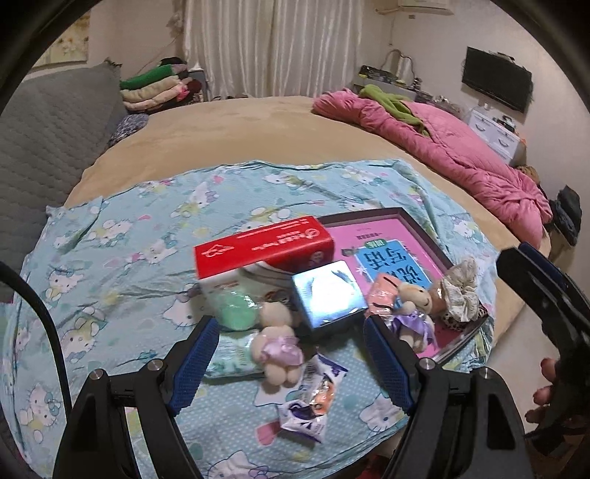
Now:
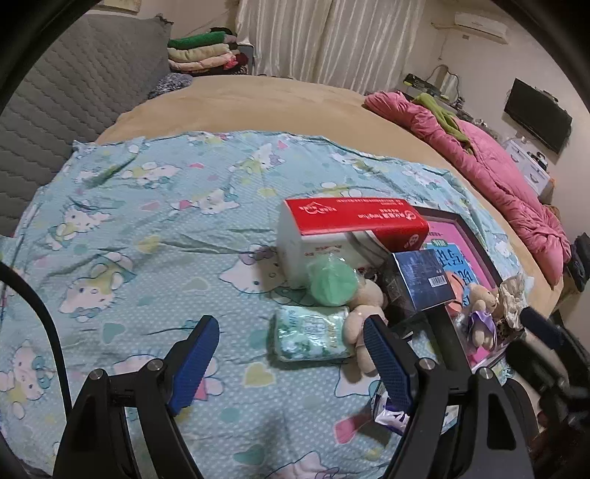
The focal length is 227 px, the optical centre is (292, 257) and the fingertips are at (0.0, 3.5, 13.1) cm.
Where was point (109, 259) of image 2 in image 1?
[86, 313]
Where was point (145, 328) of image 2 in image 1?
[114, 361]
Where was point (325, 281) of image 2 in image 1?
[226, 312]
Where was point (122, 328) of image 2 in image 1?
[100, 363]
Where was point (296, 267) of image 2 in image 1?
[212, 302]
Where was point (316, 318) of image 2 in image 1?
[227, 342]
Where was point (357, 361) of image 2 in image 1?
[266, 376]
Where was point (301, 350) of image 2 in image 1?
[217, 369]
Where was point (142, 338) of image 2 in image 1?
[114, 369]
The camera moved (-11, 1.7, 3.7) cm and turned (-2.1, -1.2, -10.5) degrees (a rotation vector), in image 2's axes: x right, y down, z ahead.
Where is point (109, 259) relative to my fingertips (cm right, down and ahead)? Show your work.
Same point in image 1: (86, 313)
Lens distortion: too large to triangulate
Depth ~ 21.8 cm
Right of the camera ~ -23.2 cm
Down from the camera ~ 0.2 cm
Offset = (right, down, depth) - fingertips = (-23.2, 0.2, 21.8) - (0.0, 3.5, 13.1) = (-23.2, -3.3, 8.7) cm
Is that point where the fingertips would close? no
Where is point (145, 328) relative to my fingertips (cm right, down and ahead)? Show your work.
Same point in image 1: (114, 361)
Lens distortion: too large to triangulate
Depth ~ 18.6 cm
Right of the camera ~ -14.9 cm
Down from the camera ~ 7.1 cm
Offset = (right, down, depth) - fingertips = (-14.9, 7.1, 18.6) - (0.0, 3.5, 13.1) = (-14.9, 3.6, 5.5) cm
Is that point where the fingertips would close? no
